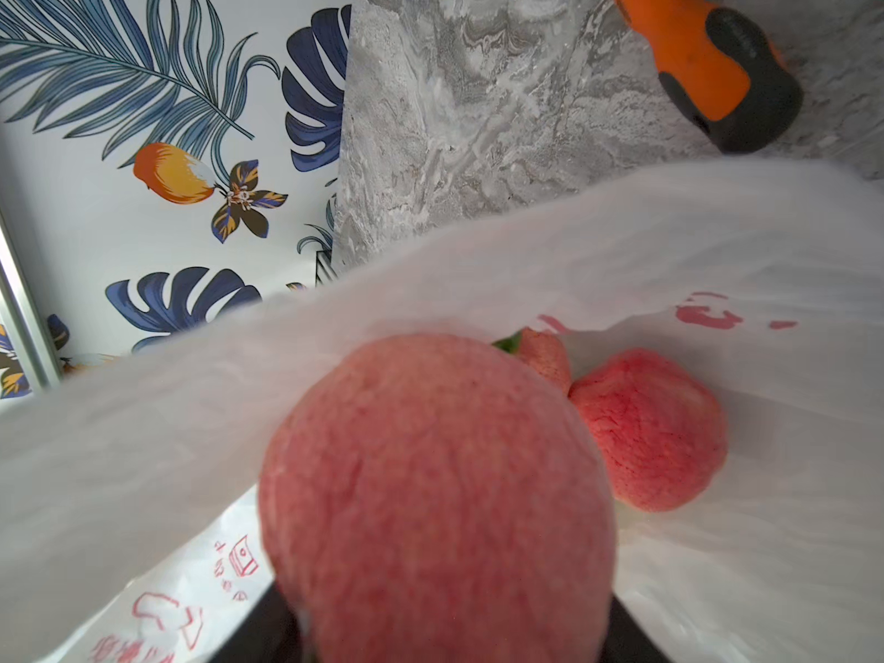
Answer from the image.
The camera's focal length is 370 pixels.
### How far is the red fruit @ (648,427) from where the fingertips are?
around 114mm

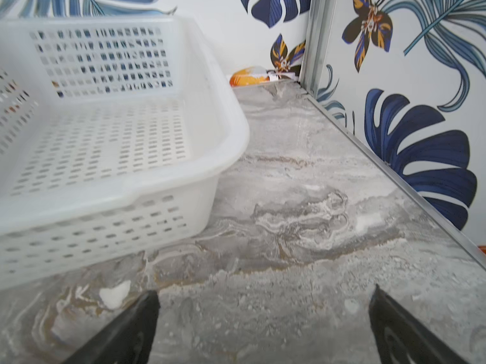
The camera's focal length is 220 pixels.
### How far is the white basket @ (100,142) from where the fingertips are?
around 302mm

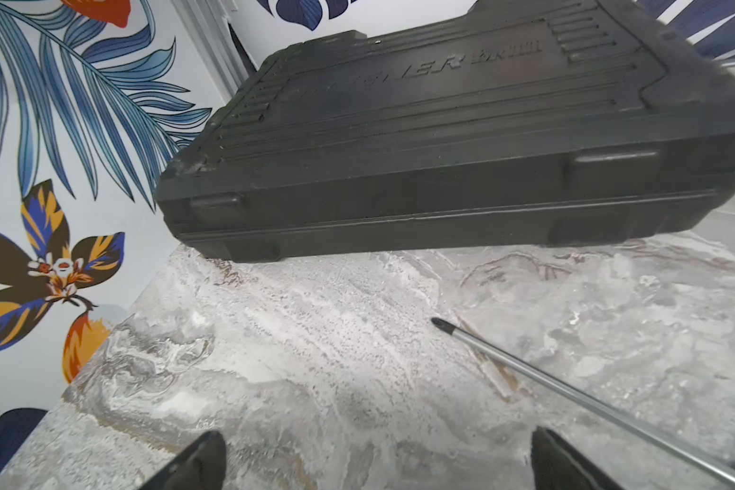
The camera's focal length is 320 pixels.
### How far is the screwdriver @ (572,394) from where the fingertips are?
around 109mm

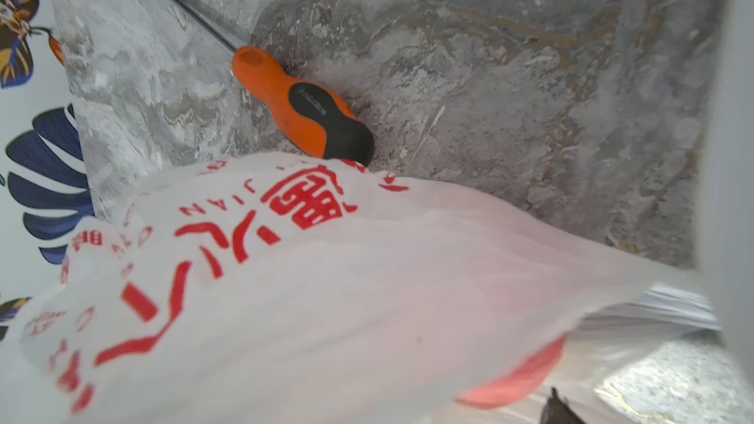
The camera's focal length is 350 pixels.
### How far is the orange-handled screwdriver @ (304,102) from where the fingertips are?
around 139mm

